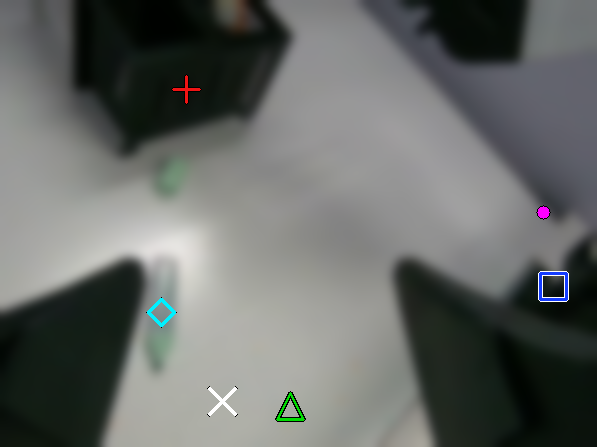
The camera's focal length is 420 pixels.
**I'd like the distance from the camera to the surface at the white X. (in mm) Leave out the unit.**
369

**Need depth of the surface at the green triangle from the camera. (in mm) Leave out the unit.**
392

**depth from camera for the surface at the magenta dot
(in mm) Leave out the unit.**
737

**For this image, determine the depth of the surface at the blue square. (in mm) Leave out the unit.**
545

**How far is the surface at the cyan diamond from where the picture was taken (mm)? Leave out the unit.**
378

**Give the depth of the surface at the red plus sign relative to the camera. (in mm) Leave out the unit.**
410

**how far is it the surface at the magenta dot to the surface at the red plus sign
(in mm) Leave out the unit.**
634

